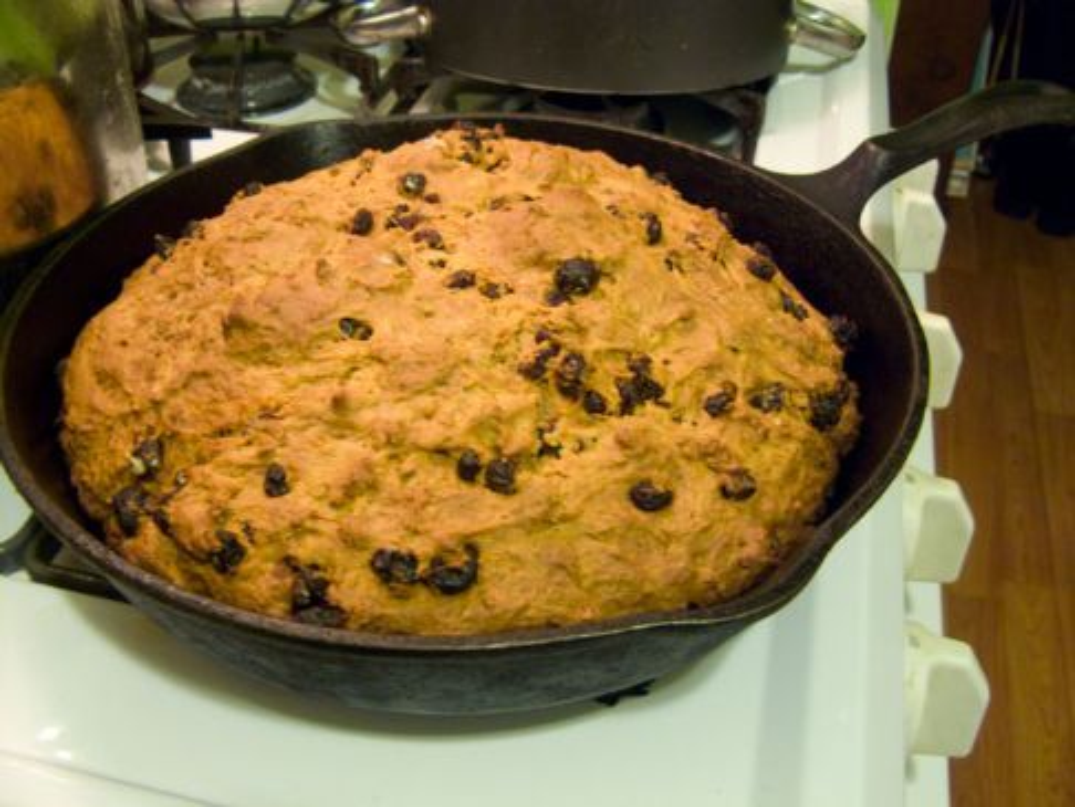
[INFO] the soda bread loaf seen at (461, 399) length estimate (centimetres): 25.1
